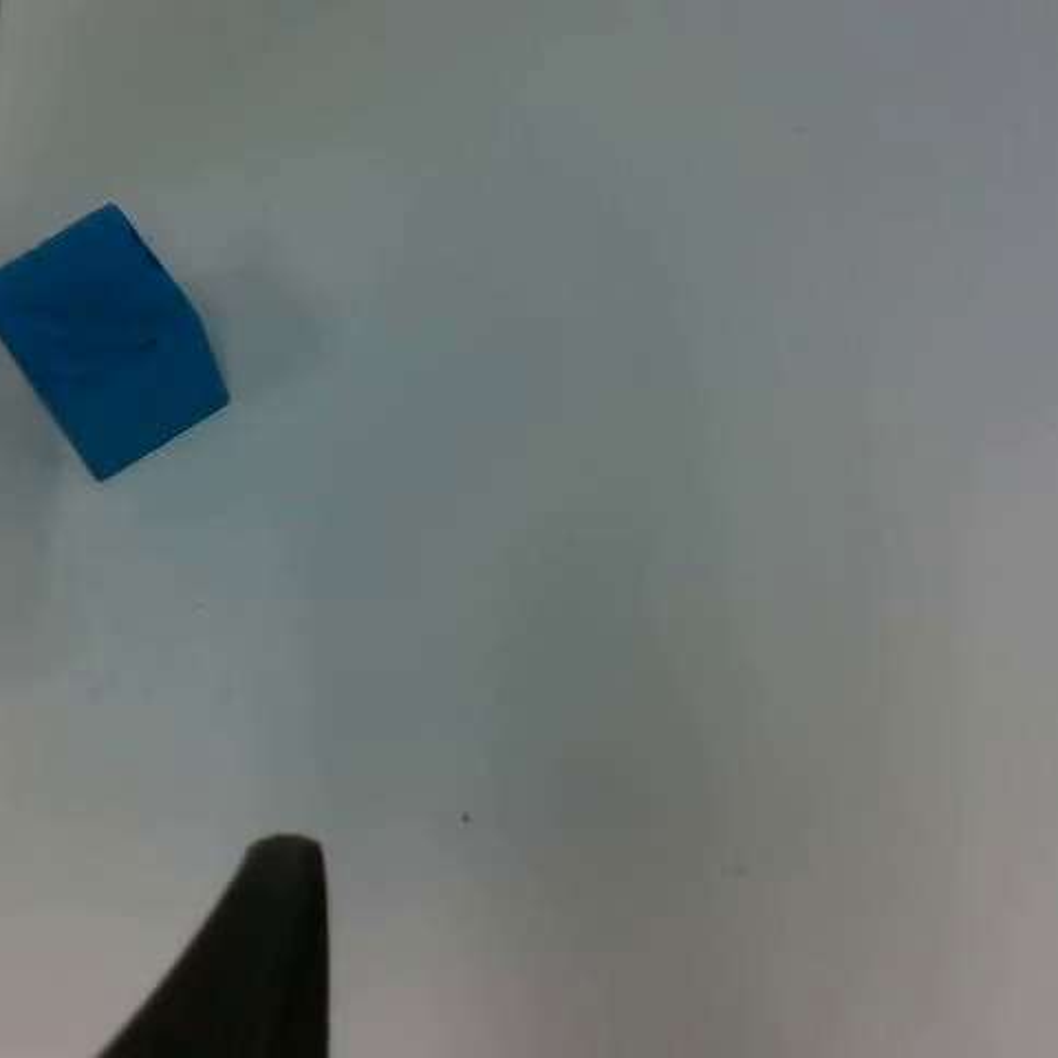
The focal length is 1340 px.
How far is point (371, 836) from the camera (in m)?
0.37
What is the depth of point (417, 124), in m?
0.47
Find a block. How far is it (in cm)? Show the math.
Pixel: (98, 340)
Edge pixels: (42, 241), (173, 437)
Apparent size = sqrt((173 - 42)**2 + (437 - 241)**2) = 236 px
Actual size ~ 6.8 cm
Depth = focal length * actual size / apparent size = 1340 * 6.8 / 236 = 38.6 cm
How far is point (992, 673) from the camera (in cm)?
38.3
